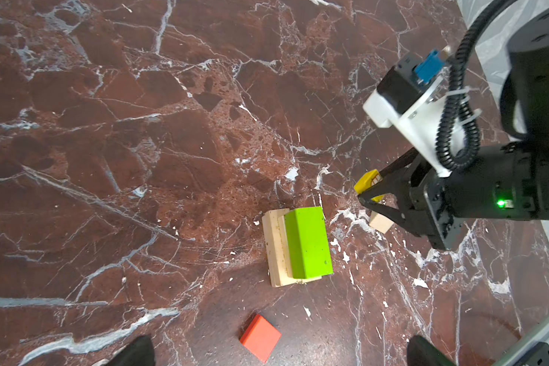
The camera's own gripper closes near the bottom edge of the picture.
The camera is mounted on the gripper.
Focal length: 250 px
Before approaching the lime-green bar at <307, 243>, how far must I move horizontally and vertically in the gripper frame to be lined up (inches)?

1.0 right, then 1.7 down

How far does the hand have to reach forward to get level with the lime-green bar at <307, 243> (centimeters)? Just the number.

13.0

